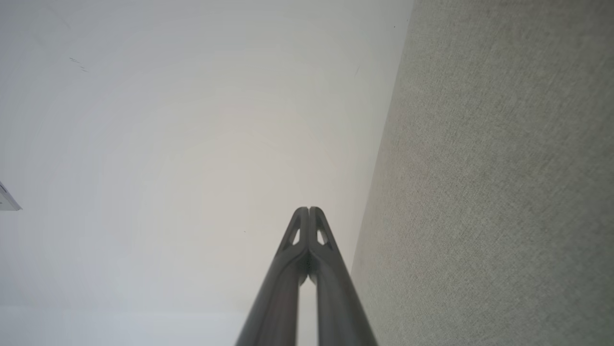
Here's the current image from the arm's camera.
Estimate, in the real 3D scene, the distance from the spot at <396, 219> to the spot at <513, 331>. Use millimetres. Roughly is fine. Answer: Roughly 174 millimeters
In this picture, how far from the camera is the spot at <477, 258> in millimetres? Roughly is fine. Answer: Roughly 167 millimeters
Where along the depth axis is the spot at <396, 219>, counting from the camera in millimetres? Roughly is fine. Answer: Roughly 307 millimeters
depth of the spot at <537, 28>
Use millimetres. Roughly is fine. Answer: Roughly 120 millimeters
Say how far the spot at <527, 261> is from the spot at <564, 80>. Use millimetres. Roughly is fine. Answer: Roughly 98 millimeters
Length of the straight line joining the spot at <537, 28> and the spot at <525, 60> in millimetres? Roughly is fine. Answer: Roughly 17 millimeters
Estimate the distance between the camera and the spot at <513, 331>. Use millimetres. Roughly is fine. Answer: Roughly 137 millimeters
